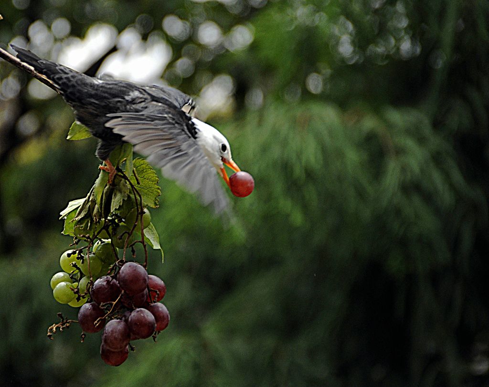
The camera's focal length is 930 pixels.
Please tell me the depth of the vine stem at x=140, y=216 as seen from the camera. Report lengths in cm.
About 69.3 centimeters.

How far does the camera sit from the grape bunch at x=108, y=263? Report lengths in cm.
It's roughly 71.7 centimeters from the lens.

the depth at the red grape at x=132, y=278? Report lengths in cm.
About 66.9 centimeters.

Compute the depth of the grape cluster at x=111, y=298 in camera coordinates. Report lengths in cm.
It's 68.8 centimeters away.

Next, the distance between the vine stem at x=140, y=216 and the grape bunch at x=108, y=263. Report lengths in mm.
Somewhere around 52 millimeters.

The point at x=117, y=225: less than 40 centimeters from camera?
no

